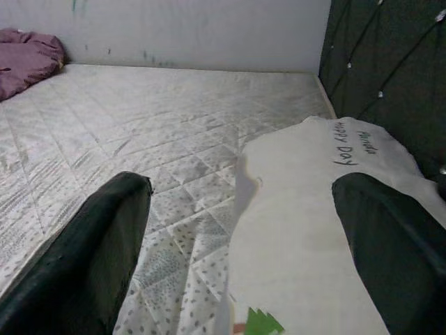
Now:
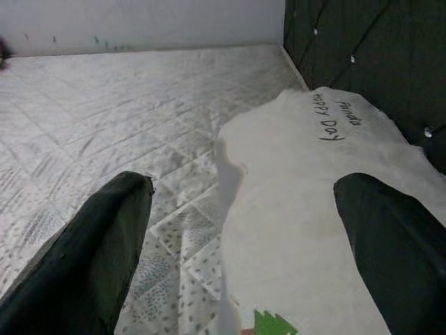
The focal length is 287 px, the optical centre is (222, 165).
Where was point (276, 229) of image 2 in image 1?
[279, 238]
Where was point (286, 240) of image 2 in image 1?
[287, 248]
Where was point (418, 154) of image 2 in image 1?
[430, 188]
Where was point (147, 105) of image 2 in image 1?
[181, 117]
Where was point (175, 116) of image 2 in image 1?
[206, 130]
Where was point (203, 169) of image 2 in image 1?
[224, 180]
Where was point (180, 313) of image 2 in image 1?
[183, 308]
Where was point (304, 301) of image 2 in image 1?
[294, 303]
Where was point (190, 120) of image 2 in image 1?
[219, 135]
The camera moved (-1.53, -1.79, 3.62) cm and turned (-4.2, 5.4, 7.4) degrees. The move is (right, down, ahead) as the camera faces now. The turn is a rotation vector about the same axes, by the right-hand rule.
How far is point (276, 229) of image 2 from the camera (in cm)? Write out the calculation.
Same point in image 1: (279, 238)
Lens distortion: small
Without the rotation = (279, 238) rotated by (4.2, -5.4, -7.4) degrees = (258, 209)
Parallax in y = 209 - 229 = -20 px
Pixels from centre = 209 - 165 = 44 px
Depth = (focal length · move down - pixels from centre · move ahead) / parallax = (287 · (-1.79) - 44 · 3.62) / (-20) = (-513.73 - 159.28) / (-20) = -673.01 / (-20) = 33.7 cm
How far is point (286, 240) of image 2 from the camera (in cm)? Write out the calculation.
Same point in image 1: (287, 248)
Lens distortion: small
Without the rotation = (287, 248) rotated by (4.2, -5.4, -7.4) degrees = (267, 217)
Parallax in y = 217 - 240 = -23 px
Pixels from centre = 217 - 165 = 52 px
Depth = (focal length · move down - pixels from centre · move ahead) / parallax = (287 · (-1.79) - 52 · 3.62) / (-23) = (-513.73 - 188.24) / (-23) = -701.97 / (-23) = 30.5 cm
